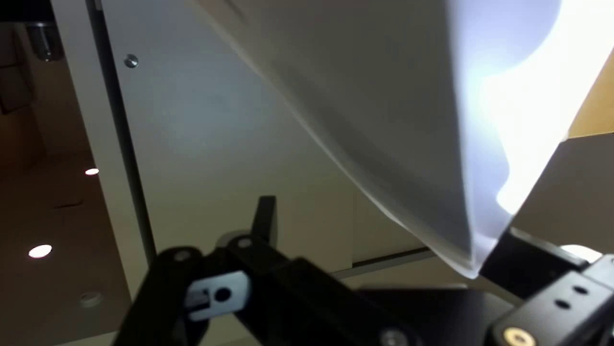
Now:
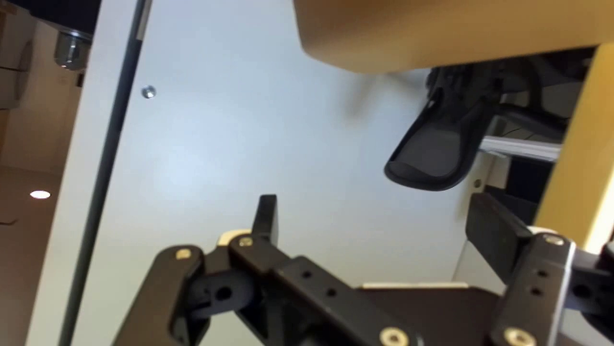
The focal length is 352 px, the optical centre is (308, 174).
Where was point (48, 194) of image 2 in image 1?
[97, 170]
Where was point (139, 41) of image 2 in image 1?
[100, 11]
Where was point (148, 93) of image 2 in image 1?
[132, 62]
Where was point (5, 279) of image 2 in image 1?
[94, 251]
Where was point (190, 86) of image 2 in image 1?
[166, 39]
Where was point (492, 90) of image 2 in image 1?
out of view
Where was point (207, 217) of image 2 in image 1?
[231, 158]
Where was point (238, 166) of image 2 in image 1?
[242, 103]
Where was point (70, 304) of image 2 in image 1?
[148, 259]
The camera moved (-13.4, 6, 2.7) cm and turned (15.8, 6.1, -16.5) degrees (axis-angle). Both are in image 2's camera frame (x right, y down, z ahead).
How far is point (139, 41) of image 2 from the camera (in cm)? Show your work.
Same point in image 1: (100, 11)
Lens distortion: small
Corrected for the turn = (100, 11) rotated by (-15.8, -6.1, 16.5) degrees = (113, 57)
Disparity in x = 113 - 139 = -26 px
Pixels from centre = 113 - 308 = -195 px
Depth = (focal length * move right - pixels from centre * move ahead) / disparity = (352 * (-13.4) - (-195) * 2.7) / (-26) = (-4716.8 - (-526.5)) / (-26) = -4190.3 / (-26) = 161.2 cm
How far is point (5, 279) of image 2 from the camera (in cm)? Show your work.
Same point in image 1: (94, 251)
Lens distortion: small
Corrected for the turn = (94, 251) rotated by (-15.8, -6.1, 16.5) degrees = (-13, 287)
Disparity in x = -13 - 5 = -18 px
Pixels from centre = -13 - 308 = -321 px
Depth = (focal length * move right - pixels from centre * move ahead) / disparity = (352 * (-13.4) - (-321) * 2.7) / (-18) = (-4716.8 - (-866.7)) / (-18) = -3850.1 / (-18) = 213.9 cm
